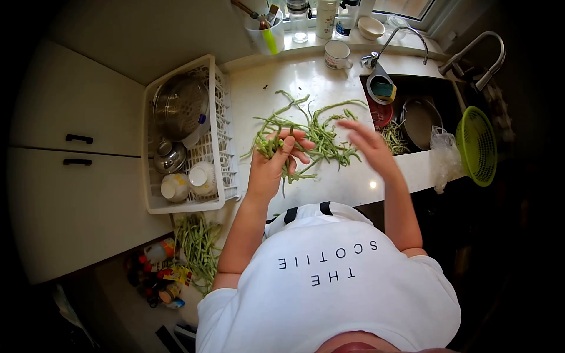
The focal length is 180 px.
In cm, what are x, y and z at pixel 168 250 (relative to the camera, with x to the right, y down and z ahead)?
(-46.9, 31.5, 57.7)

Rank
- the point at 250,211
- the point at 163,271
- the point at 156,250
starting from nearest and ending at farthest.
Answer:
the point at 250,211
the point at 156,250
the point at 163,271

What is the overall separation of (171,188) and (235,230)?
0.360m

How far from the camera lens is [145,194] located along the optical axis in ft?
1.715

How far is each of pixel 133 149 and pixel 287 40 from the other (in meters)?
0.725

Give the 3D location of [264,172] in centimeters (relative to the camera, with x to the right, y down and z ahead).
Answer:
(-3.1, -0.1, 29.0)

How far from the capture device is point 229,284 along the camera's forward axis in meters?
0.308

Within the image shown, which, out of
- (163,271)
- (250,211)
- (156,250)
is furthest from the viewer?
(163,271)

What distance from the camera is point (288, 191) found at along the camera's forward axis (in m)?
0.600

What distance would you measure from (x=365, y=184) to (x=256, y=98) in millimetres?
489

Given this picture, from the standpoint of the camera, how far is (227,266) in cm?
33.1

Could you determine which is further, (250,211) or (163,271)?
(163,271)

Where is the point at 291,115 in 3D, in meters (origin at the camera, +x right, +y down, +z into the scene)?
(0.028, -0.199, 0.601)

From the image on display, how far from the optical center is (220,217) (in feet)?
2.075

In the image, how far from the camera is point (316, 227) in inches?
11.29

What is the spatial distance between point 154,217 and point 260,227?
1.936ft

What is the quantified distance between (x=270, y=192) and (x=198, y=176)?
29.7 cm

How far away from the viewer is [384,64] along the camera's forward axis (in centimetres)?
55.4

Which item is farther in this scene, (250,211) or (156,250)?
(156,250)

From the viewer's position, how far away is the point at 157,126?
0.555m

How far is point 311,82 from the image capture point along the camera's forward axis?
1.974 ft

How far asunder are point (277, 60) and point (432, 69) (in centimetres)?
74.7
